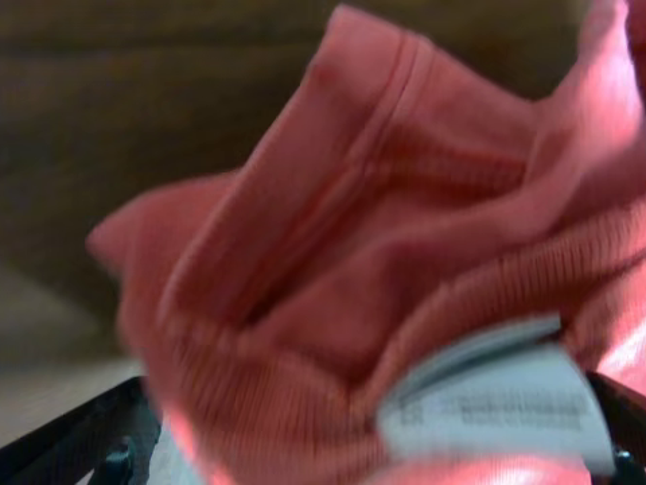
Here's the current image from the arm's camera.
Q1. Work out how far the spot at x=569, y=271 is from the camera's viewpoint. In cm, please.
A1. 8.8cm

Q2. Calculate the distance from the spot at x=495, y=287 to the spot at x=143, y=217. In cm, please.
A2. 7.8cm

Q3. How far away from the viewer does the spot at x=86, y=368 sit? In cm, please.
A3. 11.1cm

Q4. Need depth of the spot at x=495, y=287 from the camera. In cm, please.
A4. 9.0cm

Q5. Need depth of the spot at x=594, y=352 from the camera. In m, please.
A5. 0.086m

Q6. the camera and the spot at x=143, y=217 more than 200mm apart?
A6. no

